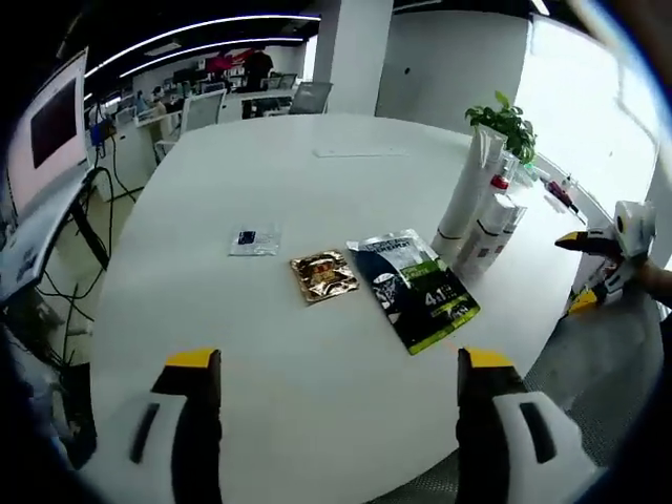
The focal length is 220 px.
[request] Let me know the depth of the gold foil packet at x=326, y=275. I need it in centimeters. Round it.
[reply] 25
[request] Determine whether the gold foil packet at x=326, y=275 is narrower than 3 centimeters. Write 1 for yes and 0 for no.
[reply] 0
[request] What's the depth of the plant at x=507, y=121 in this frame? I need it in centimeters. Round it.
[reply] 63
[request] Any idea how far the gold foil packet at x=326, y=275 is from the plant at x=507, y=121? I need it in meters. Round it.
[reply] 1.03
